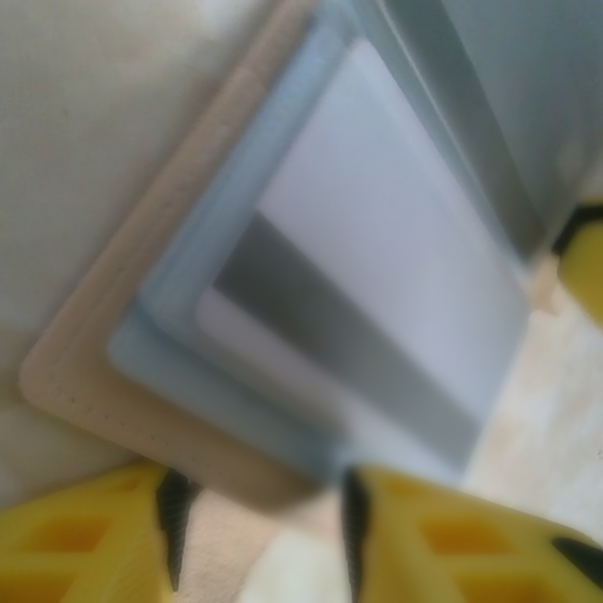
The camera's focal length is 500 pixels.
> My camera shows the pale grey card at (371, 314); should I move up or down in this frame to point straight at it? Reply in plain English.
To aim directly at the pale grey card at (371, 314), the end effector must shift, in its own camera frame, up.
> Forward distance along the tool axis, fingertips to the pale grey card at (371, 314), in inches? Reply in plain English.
Along the gripper's pointing direction, the pale grey card at (371, 314) lies ahead of the fingertips by 0.9 in.
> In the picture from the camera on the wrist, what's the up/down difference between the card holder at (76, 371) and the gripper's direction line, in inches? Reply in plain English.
In the gripper frame, the vertical correction needed to align with the card holder at (76, 371) is 1.1 in up.
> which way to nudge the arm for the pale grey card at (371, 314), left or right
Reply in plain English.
To line up with the pale grey card at (371, 314), the gripper must shift right.
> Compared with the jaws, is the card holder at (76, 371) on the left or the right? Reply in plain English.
Aligning the TCP with the card holder at (76, 371) requires a shift to the left.
